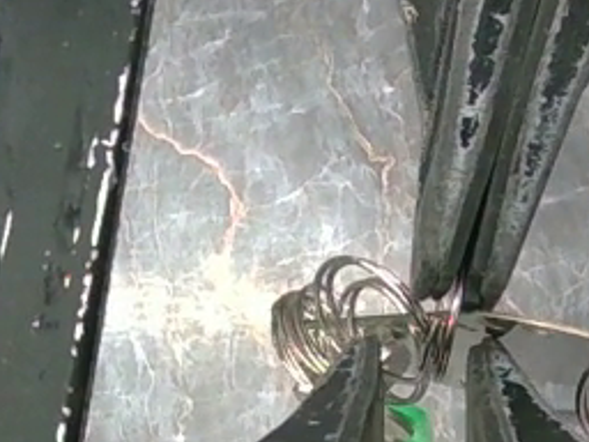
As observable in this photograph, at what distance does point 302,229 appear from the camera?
41.8 centimetres

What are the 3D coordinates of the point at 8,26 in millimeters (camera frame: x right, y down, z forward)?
(-126, -87, 471)

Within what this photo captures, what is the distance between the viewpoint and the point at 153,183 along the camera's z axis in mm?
435

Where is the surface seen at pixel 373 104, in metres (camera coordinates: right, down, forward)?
(0.036, -0.050, 0.433)

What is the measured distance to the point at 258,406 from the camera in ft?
1.29

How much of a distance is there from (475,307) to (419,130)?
29.8cm

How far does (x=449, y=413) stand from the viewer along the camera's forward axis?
0.38 m

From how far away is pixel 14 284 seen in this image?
0.43 metres

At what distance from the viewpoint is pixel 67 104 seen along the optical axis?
0.45 metres

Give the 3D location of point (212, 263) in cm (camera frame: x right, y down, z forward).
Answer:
(-3.2, 1.8, 41.8)

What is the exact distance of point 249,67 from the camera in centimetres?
44.9

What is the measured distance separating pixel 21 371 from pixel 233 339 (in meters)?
0.09

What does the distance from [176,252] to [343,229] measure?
0.07 m

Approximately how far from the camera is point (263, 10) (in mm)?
458

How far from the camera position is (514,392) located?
117 mm
